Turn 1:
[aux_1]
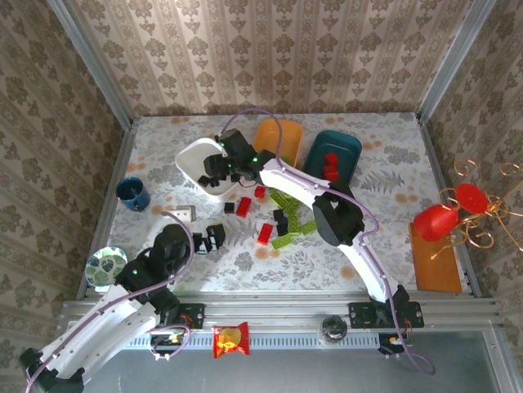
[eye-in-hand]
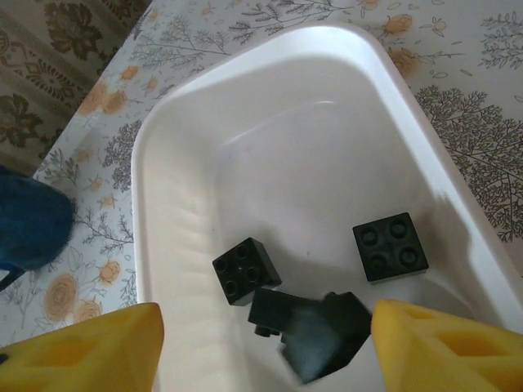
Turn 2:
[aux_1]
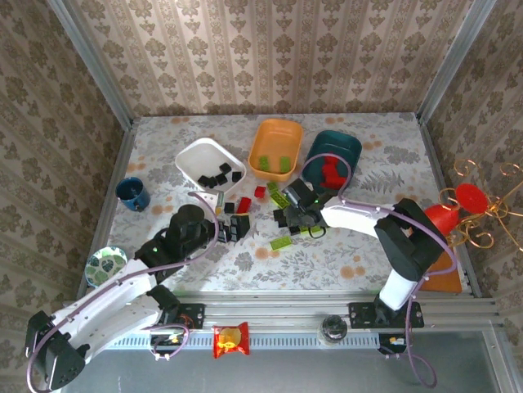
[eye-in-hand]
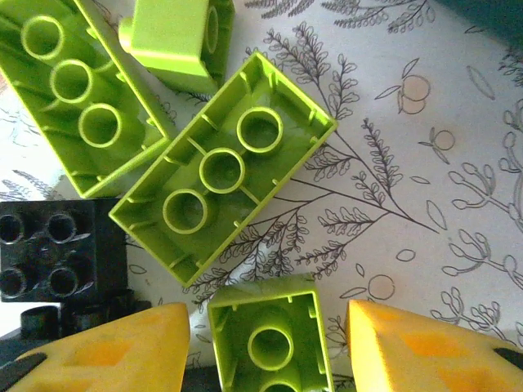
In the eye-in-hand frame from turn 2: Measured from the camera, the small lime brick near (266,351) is 97 mm away.
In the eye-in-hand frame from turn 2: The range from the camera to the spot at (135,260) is 115 mm.
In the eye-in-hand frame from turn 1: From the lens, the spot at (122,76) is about 359 mm away.
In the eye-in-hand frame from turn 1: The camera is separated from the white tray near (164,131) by 221 mm.
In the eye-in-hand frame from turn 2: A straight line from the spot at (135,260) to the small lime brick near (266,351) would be 56 mm long.
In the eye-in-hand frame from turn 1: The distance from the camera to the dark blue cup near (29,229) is 265 mm.
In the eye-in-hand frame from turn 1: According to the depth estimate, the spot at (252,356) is 197 mm from the camera.
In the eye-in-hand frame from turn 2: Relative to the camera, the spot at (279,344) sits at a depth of 99 mm.
